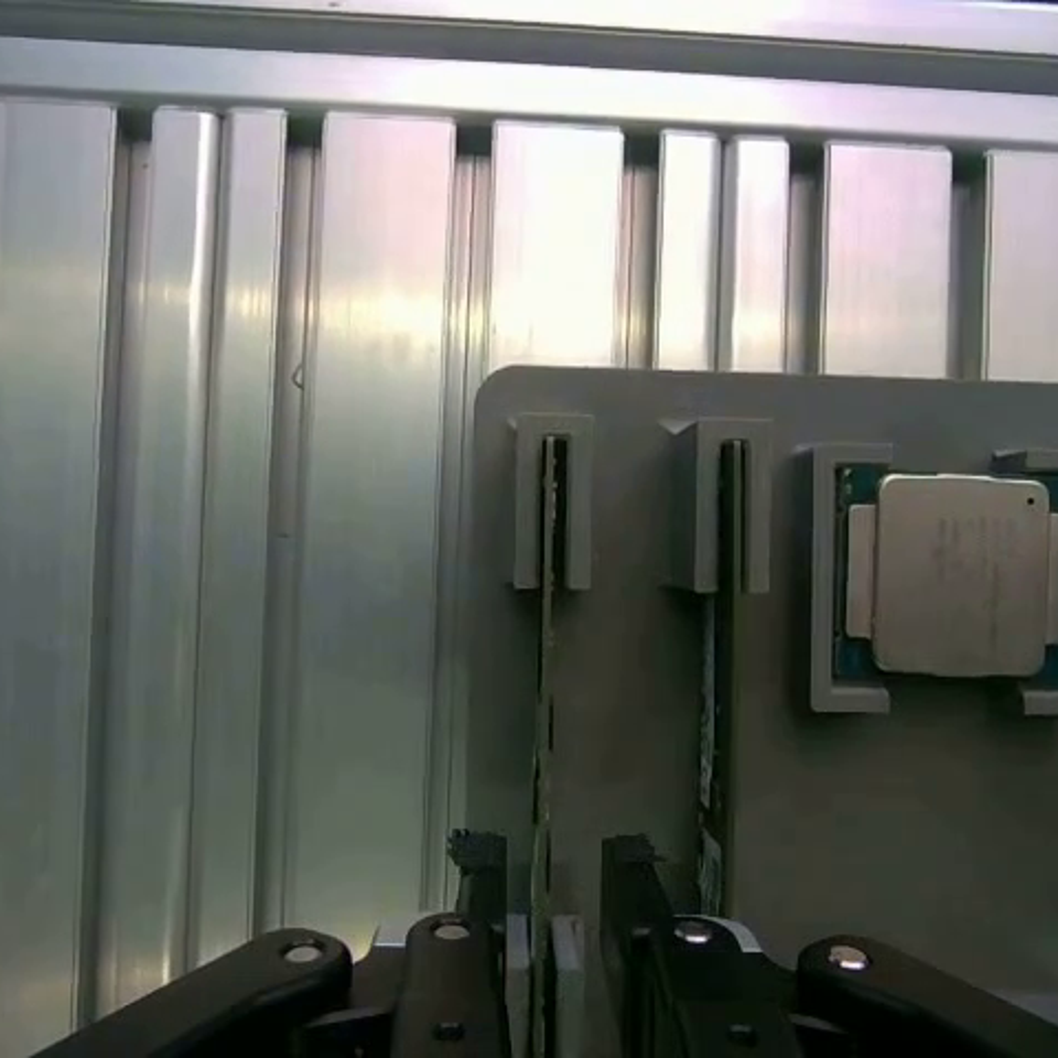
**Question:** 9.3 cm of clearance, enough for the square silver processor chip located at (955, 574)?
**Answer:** yes

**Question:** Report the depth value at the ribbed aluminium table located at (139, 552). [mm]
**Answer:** 200 mm

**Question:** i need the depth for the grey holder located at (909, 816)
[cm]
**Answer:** 19.6 cm

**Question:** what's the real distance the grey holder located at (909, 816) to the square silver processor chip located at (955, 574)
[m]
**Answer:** 0.057 m

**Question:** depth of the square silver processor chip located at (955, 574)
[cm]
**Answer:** 18.4 cm

